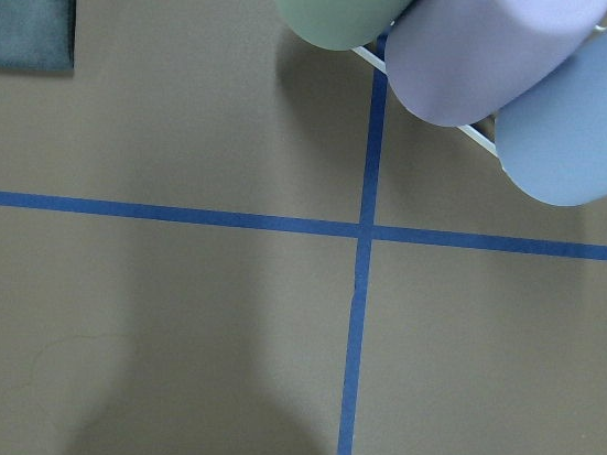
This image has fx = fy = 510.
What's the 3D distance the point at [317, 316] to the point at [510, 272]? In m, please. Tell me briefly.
It comes to 0.136 m.
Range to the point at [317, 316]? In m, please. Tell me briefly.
The point at [317, 316] sits about 0.357 m away.
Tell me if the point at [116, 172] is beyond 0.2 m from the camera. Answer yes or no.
Yes.
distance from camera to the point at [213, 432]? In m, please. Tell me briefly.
Looks like 0.361 m.
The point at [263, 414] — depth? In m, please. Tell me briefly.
I'd estimate 0.359 m.
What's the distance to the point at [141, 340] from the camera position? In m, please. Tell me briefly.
Approximately 0.361 m.
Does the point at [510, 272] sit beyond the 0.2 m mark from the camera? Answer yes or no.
Yes.
